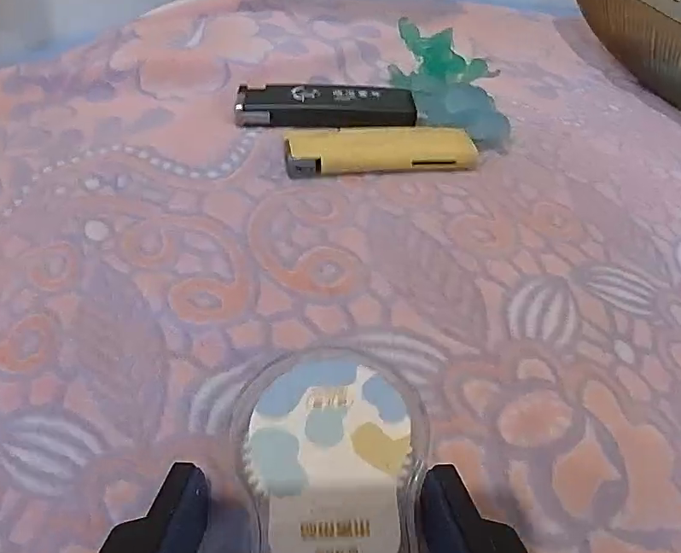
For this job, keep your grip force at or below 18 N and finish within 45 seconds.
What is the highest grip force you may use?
The highest grip force I may use is 18 N.
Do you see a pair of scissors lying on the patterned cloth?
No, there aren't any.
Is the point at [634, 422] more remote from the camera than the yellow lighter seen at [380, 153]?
nope
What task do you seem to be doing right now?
Picking up or placing a clear-edged, patterned item
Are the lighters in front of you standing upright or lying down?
Both lighters are lying on their sides.
